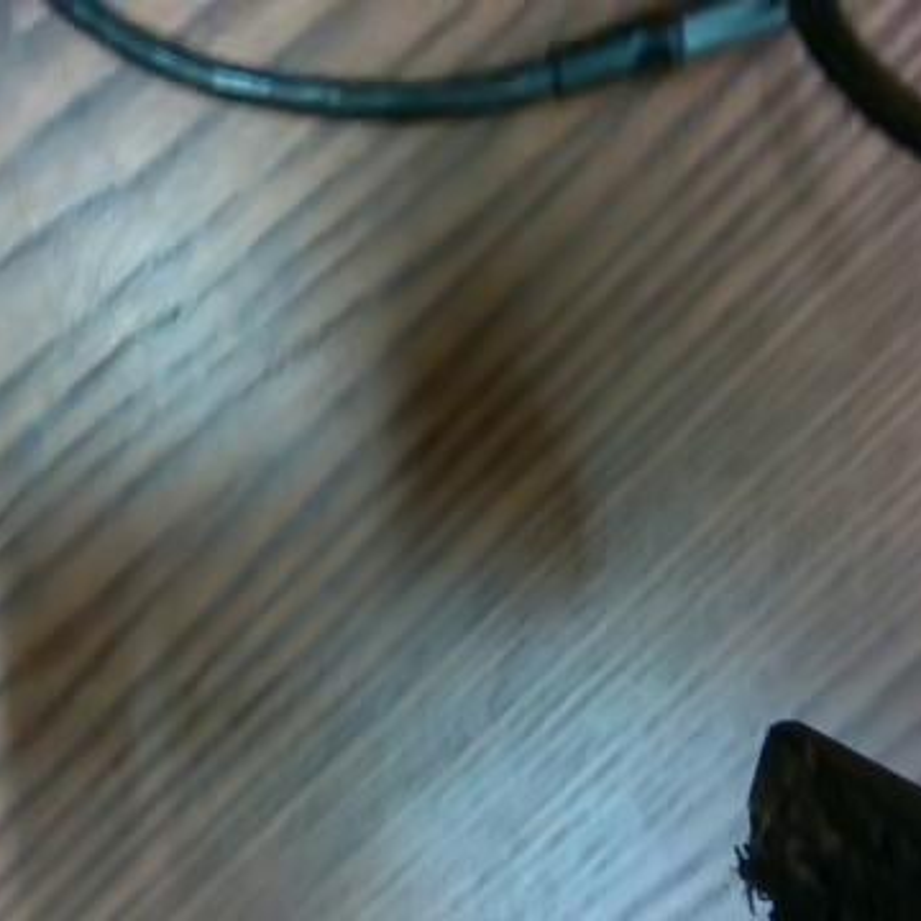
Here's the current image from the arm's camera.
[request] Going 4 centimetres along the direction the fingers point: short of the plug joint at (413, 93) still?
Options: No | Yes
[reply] Yes
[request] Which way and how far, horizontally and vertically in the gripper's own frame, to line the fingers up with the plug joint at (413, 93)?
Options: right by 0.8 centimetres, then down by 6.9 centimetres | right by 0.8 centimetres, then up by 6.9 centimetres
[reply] right by 0.8 centimetres, then up by 6.9 centimetres
